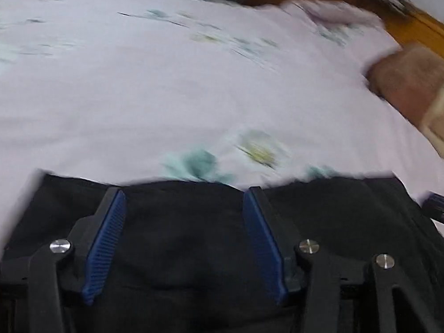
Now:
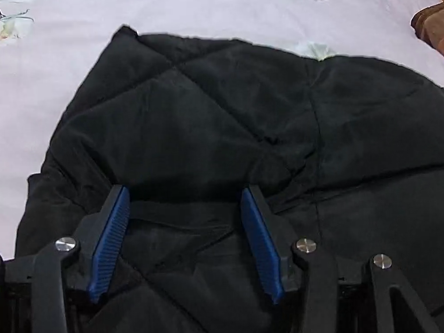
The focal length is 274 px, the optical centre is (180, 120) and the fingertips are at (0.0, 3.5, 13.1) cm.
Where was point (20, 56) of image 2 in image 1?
out of view
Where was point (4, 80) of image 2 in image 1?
out of view
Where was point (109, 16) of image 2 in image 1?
[50, 111]
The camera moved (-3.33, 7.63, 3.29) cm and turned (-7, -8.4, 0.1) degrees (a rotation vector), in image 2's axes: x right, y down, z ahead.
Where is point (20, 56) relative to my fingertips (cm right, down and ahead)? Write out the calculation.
In image 1: out of view, so can't triangulate
Estimated depth: about 23.4 cm
Right of the camera: about -16.0 cm
Down from the camera: about -6.5 cm
From the fingertips = (right, down, depth) - fingertips = (-16.0, -6.5, 23.4) - (0.0, 3.5, 13.1) = (-16.0, -10.0, 10.3) cm
Between the fingers? no
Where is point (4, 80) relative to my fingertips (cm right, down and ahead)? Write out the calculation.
In image 1: out of view, so can't triangulate
Estimated depth: about 20.8 cm
Right of the camera: about -16.0 cm
Down from the camera: about -3.6 cm
From the fingertips = (right, down, depth) - fingertips = (-16.0, -3.6, 20.8) - (0.0, 3.5, 13.1) = (-16.0, -7.1, 7.7) cm
Between the fingers? no
